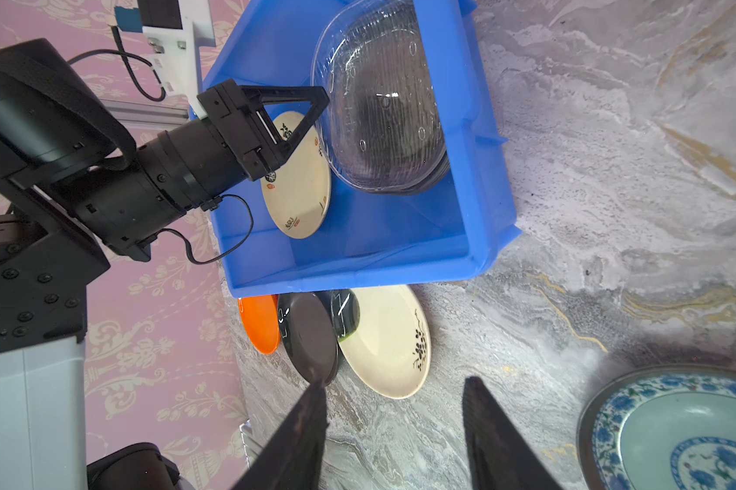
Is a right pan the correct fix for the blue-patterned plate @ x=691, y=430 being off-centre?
yes
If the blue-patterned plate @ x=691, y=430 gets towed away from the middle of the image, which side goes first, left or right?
right
